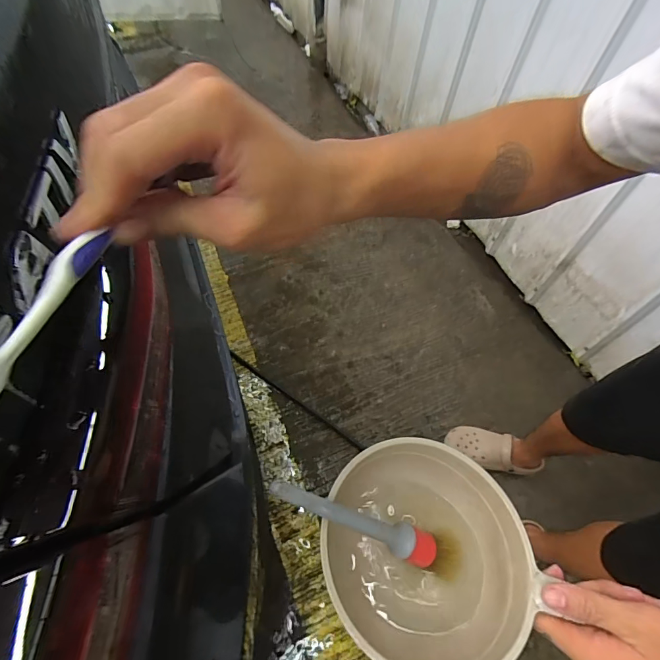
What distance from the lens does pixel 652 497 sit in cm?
96.8

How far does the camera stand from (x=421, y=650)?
1.043 ft

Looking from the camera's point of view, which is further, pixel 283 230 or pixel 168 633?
pixel 168 633

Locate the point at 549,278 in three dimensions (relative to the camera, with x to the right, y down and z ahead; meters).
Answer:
(0.774, -0.180, 1.367)

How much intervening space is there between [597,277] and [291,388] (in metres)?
1.00

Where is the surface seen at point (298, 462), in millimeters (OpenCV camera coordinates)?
(-84, 354, 1041)

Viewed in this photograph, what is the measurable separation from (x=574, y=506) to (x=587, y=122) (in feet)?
3.46

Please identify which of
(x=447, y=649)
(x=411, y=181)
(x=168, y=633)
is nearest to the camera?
(x=411, y=181)

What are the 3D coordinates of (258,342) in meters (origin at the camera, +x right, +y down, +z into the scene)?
(-0.232, 0.042, 1.257)

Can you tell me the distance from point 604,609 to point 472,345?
1.08 m

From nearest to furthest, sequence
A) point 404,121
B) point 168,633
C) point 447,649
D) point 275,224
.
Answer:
point 275,224, point 447,649, point 168,633, point 404,121

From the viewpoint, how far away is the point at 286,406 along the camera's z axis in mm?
1129

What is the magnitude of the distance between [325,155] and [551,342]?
1425 millimetres

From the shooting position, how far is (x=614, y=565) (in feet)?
1.87

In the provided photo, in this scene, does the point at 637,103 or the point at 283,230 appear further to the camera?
the point at 637,103

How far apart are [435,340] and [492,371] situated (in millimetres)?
202

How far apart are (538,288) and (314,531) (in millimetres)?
1118

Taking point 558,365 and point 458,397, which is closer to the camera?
point 458,397

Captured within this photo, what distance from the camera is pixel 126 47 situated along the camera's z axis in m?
2.05

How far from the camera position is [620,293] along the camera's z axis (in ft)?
3.71

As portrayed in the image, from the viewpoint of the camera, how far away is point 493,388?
1.20m

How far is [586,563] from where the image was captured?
2.253ft

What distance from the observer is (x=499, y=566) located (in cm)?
35.3
